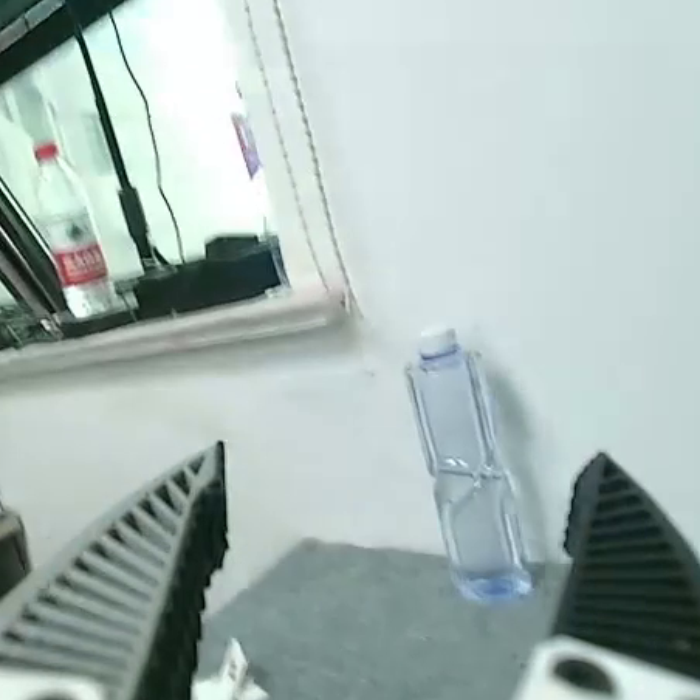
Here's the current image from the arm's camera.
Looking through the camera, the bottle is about 21.5 in away.
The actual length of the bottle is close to 8.5 in.
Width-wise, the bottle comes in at 2.2 in.
